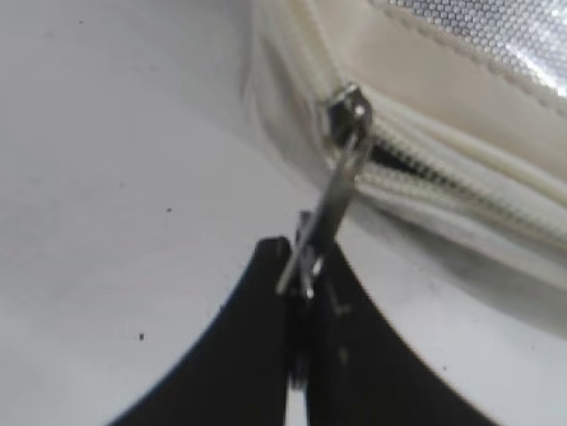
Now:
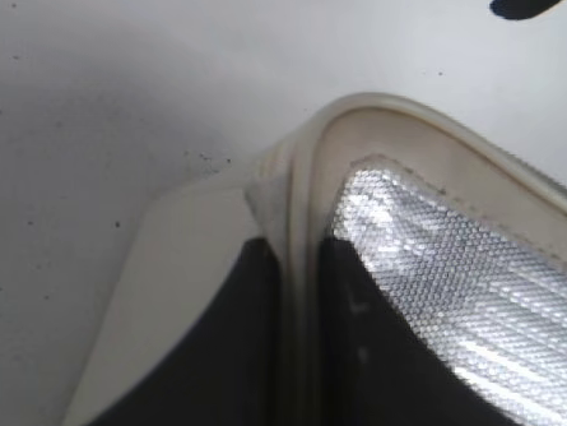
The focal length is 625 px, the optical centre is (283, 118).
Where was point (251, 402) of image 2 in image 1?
on the gripper
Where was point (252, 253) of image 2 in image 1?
on the gripper
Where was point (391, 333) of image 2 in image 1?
on the gripper
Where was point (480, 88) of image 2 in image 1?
out of view
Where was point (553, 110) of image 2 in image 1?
out of view
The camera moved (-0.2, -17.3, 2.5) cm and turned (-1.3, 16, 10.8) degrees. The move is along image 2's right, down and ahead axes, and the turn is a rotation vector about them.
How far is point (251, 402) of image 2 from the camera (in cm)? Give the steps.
Match in image 1: it moves with the camera, so can't triangulate
Estimated depth ≈ 7.0 cm
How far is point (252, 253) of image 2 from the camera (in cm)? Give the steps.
Match in image 1: it moves with the camera, so can't triangulate
Estimated depth ≈ 10.9 cm
